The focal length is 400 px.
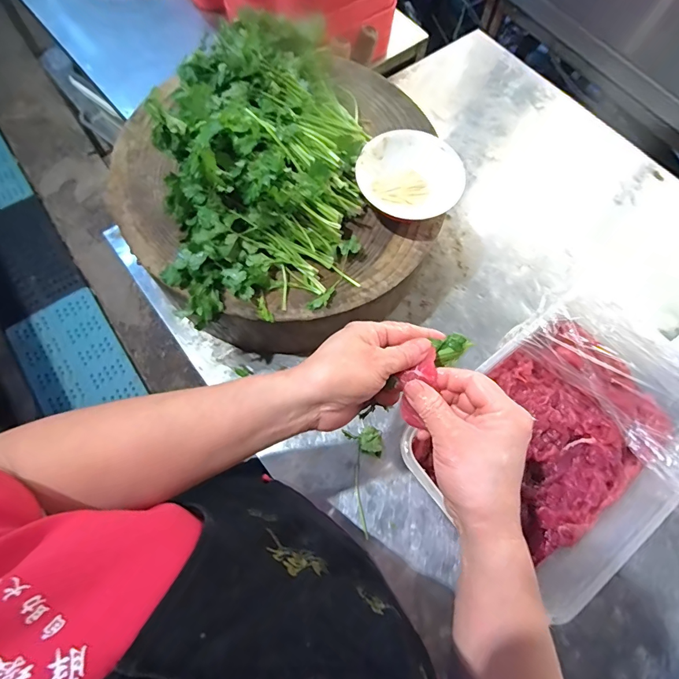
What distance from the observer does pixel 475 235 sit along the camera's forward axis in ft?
1.996

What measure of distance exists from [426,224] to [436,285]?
0.121 m

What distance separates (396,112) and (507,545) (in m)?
0.530

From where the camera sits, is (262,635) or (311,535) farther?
(311,535)

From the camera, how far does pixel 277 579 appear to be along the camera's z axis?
0.733ft

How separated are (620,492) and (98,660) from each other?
49.6 cm

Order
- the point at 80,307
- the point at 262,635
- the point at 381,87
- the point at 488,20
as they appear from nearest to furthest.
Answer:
the point at 262,635 < the point at 381,87 < the point at 488,20 < the point at 80,307

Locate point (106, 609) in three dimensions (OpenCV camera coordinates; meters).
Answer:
(-0.097, 0.113, 0.162)

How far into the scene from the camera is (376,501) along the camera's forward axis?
46.7 centimetres

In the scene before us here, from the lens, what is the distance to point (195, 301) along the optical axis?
0.426 m

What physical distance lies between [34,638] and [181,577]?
5.6 cm

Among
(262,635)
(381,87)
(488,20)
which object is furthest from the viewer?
(488,20)

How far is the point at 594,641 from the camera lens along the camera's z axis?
1.369ft

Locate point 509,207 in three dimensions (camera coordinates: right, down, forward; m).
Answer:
(0.271, -0.208, 0.637)

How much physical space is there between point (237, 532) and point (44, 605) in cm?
10.9

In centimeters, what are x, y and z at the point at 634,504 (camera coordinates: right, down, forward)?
(30.1, 16.9, 40.0)

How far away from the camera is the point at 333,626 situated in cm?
20.9

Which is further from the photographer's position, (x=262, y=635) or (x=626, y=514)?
(x=626, y=514)

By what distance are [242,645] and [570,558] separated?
1.176 feet

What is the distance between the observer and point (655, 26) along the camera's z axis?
1.520 m

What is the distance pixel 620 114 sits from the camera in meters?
1.287

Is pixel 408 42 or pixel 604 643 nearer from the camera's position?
pixel 604 643

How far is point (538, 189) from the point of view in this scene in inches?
25.68
